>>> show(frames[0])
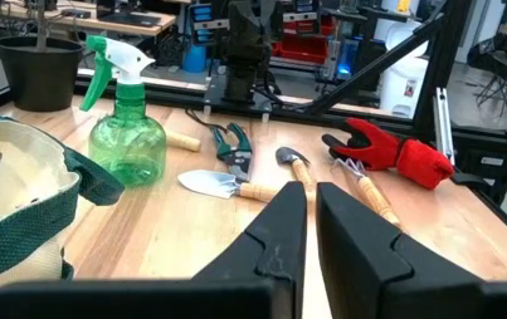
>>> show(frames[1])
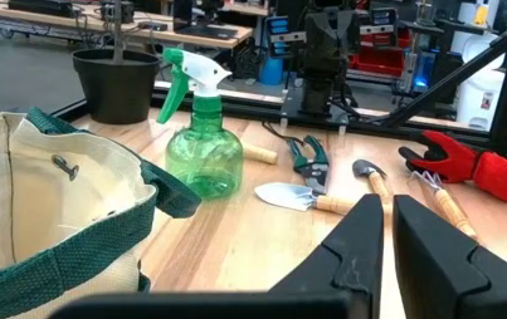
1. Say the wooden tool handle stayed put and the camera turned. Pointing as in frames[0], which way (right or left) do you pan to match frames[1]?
left
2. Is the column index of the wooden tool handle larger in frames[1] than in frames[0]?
yes
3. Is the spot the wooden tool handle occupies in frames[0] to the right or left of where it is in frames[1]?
left
